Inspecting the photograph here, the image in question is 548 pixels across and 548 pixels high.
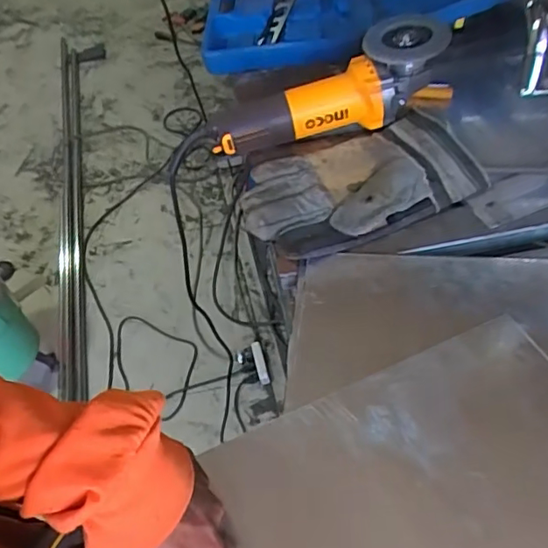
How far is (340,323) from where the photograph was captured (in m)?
0.496

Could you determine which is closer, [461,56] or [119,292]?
[461,56]

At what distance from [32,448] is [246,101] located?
533 millimetres

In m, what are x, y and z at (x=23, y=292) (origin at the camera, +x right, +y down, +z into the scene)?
(-0.789, 0.059, 1.737)

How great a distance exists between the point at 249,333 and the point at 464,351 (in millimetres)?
1101

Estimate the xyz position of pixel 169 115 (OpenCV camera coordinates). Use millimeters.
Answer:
(-423, -642, 2232)

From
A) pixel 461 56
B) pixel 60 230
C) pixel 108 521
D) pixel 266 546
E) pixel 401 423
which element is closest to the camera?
pixel 108 521

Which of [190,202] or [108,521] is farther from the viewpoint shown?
[190,202]

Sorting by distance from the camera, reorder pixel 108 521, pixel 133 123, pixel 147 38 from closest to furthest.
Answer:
pixel 108 521 → pixel 133 123 → pixel 147 38

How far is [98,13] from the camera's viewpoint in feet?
8.516

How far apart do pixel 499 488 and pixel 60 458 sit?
11.52 inches

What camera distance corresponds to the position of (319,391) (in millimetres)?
448

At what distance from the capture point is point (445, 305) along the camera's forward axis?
1.628 ft

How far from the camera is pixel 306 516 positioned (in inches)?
15.20

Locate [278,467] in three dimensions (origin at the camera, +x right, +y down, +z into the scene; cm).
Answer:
(0.4, 14.2, 40.6)

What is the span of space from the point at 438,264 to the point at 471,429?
16.8cm

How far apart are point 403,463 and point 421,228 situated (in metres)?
0.251

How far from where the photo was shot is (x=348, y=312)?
0.505m

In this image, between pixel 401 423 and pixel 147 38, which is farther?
pixel 147 38

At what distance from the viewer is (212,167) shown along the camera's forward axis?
200.9 cm

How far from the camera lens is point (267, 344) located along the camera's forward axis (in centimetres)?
151.6

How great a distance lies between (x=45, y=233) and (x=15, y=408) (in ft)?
5.609

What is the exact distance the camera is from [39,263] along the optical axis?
5.868 feet
